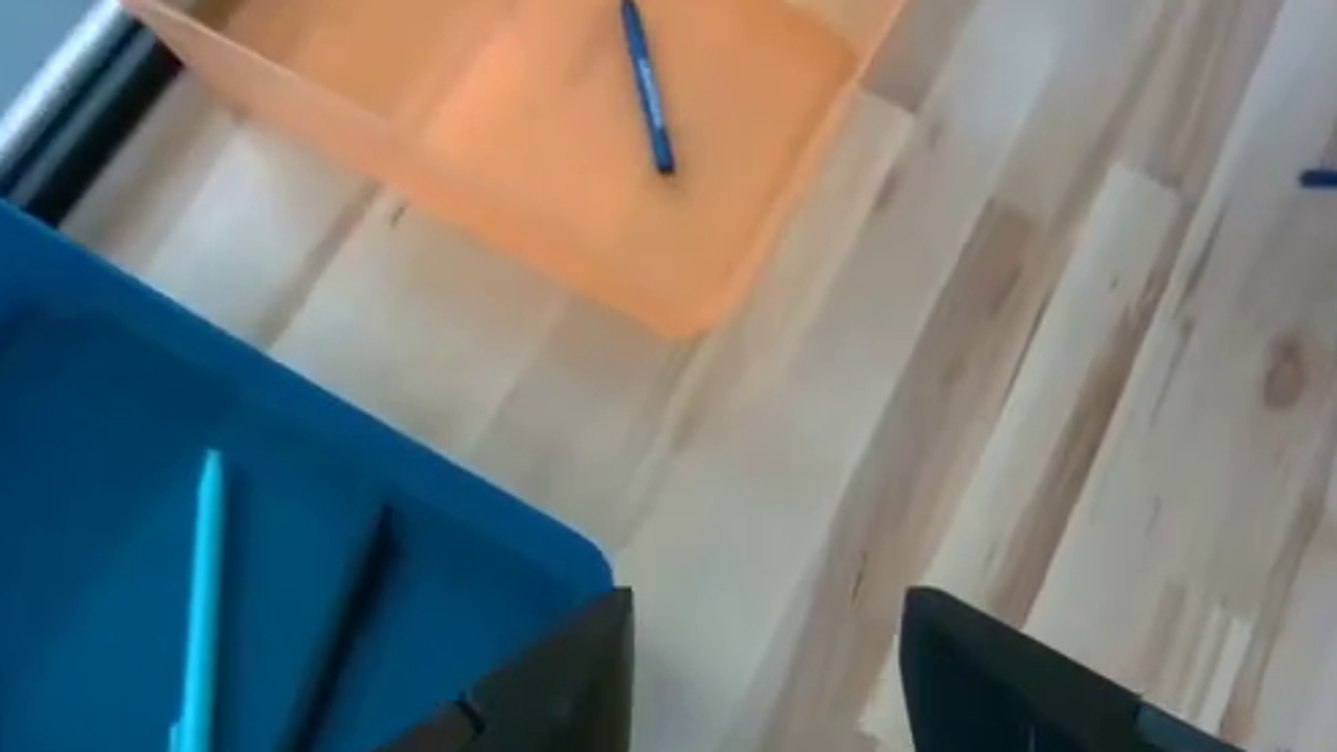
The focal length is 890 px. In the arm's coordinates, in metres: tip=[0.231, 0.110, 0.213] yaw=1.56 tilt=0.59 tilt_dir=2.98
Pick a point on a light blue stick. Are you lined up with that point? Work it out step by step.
Light blue stick: at (191, 734)
Where the gripper would land: (672, 674)
Error right in the picture: about -0.166 m
Error up in the picture: about -0.021 m
Picture right, in the arm's axes = (cos(yaw), sin(yaw)) = (cos(1.56), sin(1.56)) = (0.011, 1.000)
Picture up, in the arm's axes = (-sin(yaw), cos(yaw)) = (-1.000, 0.011)
Move = error right * picture right + error up * picture up = -0.166 * (0.011, 1.000) + (-0.021) * (-1.000, 0.011) = (0.019, -0.166) m
Target = tip + move = (0.231, 0.110) + (0.019, -0.166) = (0.250, -0.056) m
Distance to move = sqrt(0.019^2 + (-0.166)^2) = 0.167 m
Lined up (within 0.02 m)? 0.167 >= 0.02, so no
